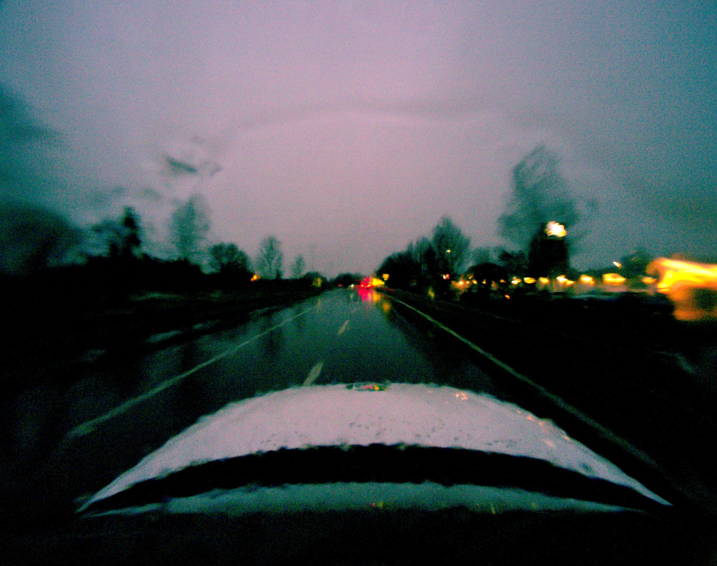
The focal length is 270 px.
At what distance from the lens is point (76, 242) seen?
32.8 meters

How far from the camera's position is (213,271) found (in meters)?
16.6

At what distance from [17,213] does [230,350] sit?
28.7m

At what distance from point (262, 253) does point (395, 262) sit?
2129cm

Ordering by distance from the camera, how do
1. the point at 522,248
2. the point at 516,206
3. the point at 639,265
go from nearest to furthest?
the point at 516,206, the point at 522,248, the point at 639,265

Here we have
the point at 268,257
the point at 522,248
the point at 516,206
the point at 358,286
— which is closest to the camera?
the point at 516,206

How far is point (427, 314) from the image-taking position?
12.4m

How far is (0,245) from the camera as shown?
21539mm

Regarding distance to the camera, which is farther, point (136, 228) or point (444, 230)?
point (136, 228)

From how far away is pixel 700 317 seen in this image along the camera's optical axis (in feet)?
52.1

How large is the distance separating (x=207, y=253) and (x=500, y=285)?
16937 millimetres

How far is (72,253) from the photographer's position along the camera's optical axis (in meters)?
31.9

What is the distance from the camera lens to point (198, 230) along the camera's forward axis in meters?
16.3

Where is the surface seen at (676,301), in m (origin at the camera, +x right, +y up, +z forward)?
(20.68, -1.29, 17.74)

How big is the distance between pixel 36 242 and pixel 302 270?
29.3m

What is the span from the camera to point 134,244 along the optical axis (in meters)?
33.8

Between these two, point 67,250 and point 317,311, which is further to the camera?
point 317,311

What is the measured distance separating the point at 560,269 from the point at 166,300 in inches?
1958

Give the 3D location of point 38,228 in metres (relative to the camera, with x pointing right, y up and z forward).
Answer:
(-25.57, 4.07, 21.11)

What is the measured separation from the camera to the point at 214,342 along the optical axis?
13.1 m

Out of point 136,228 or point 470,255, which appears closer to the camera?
point 470,255

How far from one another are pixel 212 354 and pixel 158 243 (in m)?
13.0

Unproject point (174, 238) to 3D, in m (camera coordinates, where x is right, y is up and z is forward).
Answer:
(-10.69, 2.38, 15.22)
